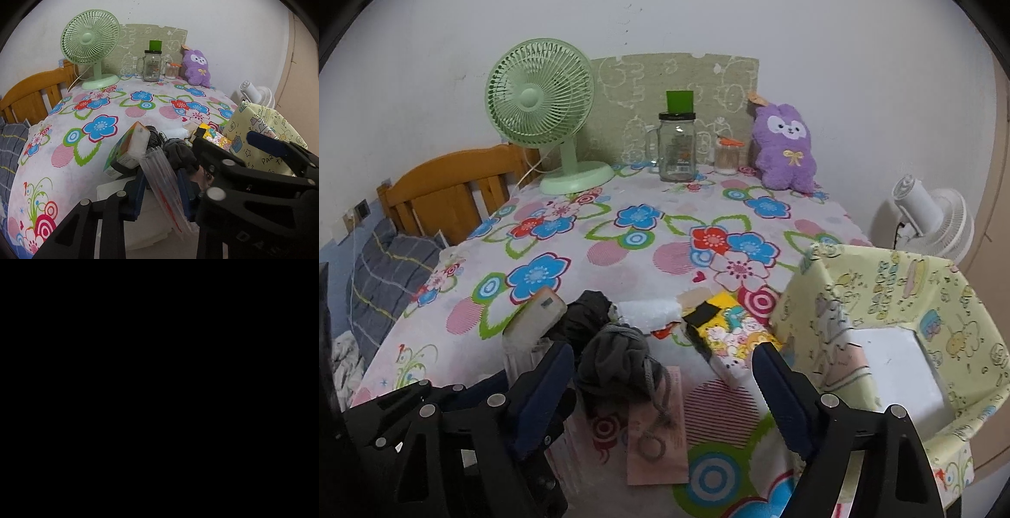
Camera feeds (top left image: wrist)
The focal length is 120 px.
viewer distance to the tissue pack located at (130, 147) (inches): 4.8
the point at (70, 130) range from camera (inches): 8.7
more distant of the point at (208, 111) / the point at (150, 55): point at (150, 55)
the point at (89, 93) range from camera (inches): 14.5
